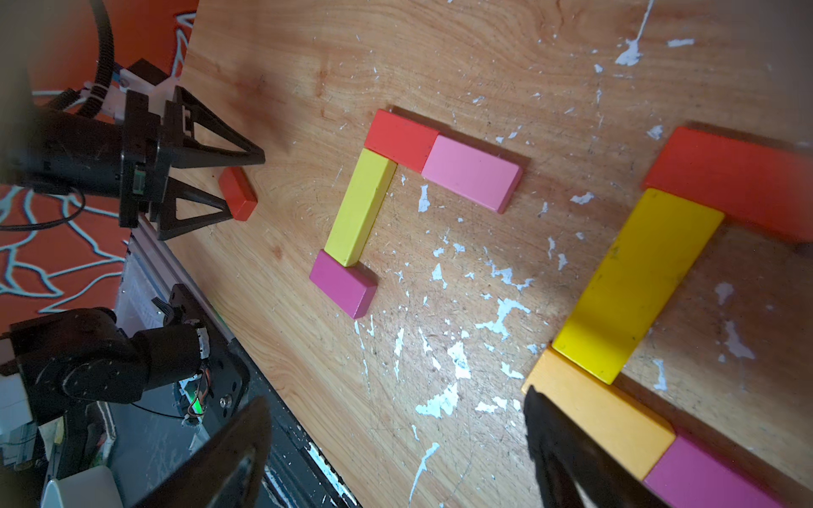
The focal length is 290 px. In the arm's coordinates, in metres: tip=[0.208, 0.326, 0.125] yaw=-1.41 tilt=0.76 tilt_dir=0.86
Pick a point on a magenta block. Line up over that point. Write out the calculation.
Magenta block: pixel (692, 482)
Going straight down, the gripper lands at: (487, 344)
Error right in the picture: about 0.092 m
Error up in the picture: about -0.042 m
Picture right, in the arm's axes = (cos(yaw), sin(yaw)) = (cos(-1.41), sin(-1.41)) = (0.160, -0.987)
Picture up, in the arm's axes = (-sin(yaw), cos(yaw)) = (0.987, 0.160)
Move = error right * picture right + error up * picture up = 0.092 * (0.160, -0.987) + (-0.042) * (0.987, 0.160) = (-0.027, -0.098) m
Goal = tip + move = (0.208, 0.326) + (-0.027, -0.098) = (0.181, 0.228) m
Distance to move = sqrt((-0.027)^2 + (-0.098)^2) = 0.102 m
Lined up before the move (within 0.02 m)? 0.102 >= 0.02, so no
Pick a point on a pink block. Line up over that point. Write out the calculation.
Pink block: pixel (481, 177)
Going straight down, the gripper lands at: (487, 344)
Error right in the picture: about 0.003 m
Error up in the picture: about 0.101 m
Picture right, in the arm's axes = (cos(yaw), sin(yaw)) = (cos(-1.41), sin(-1.41)) = (0.160, -0.987)
Picture up, in the arm's axes = (-sin(yaw), cos(yaw)) = (0.987, 0.160)
Move = error right * picture right + error up * picture up = 0.003 * (0.160, -0.987) + 0.101 * (0.987, 0.160) = (0.100, 0.013) m
Goal = tip + move = (0.208, 0.326) + (0.100, 0.013) = (0.308, 0.339) m
Distance to move = sqrt(0.100^2 + 0.013^2) = 0.101 m
Lined up before the move (within 0.02 m)? 0.101 >= 0.02, so no
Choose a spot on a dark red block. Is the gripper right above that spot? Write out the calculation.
Dark red block: pixel (402, 140)
Going straight down, the gripper lands at: (487, 344)
Error right in the picture: about -0.054 m
Error up in the picture: about 0.136 m
Picture right, in the arm's axes = (cos(yaw), sin(yaw)) = (cos(-1.41), sin(-1.41)) = (0.160, -0.987)
Picture up, in the arm's axes = (-sin(yaw), cos(yaw)) = (0.987, 0.160)
Move = error right * picture right + error up * picture up = -0.054 * (0.160, -0.987) + 0.136 * (0.987, 0.160) = (0.126, 0.075) m
Goal = tip + move = (0.208, 0.326) + (0.126, 0.075) = (0.334, 0.401) m
Distance to move = sqrt(0.126^2 + 0.075^2) = 0.147 m
Lined up (within 0.02 m)? 0.147 >= 0.02, so no
